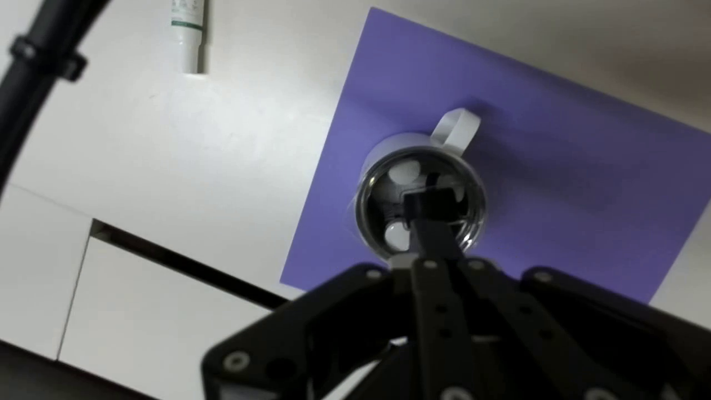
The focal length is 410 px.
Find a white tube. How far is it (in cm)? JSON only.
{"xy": [188, 33], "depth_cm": 31.5}
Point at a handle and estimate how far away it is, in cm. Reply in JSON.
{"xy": [463, 130], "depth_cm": 26.4}
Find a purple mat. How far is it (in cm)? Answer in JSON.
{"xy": [589, 167], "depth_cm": 34.4}
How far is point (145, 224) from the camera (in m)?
0.382
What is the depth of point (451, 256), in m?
0.137
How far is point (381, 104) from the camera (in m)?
0.339
